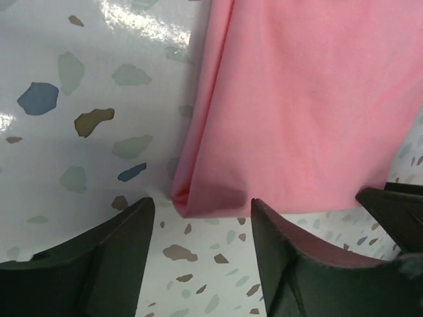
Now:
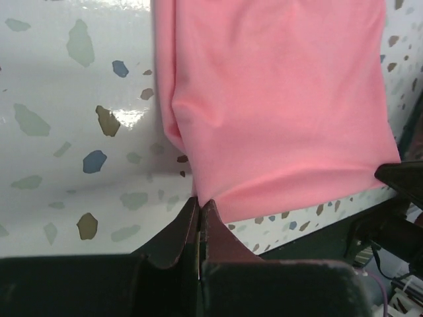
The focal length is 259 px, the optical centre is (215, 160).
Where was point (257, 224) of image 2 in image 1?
out of view
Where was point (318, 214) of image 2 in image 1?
out of view
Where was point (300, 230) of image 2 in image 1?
out of view
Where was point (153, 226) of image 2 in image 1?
out of view
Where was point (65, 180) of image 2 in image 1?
out of view
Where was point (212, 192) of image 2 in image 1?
moved
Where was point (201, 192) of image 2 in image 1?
moved
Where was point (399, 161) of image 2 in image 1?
moved
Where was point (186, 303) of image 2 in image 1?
on the gripper
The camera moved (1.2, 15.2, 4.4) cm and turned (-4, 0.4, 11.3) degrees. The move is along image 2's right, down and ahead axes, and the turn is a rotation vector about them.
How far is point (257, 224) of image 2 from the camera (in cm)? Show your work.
Same point in image 1: out of view, so can't triangulate
Estimated depth ≈ 26.9 cm
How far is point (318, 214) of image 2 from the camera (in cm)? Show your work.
Same point in image 1: out of view, so can't triangulate
Estimated depth ≈ 33.5 cm
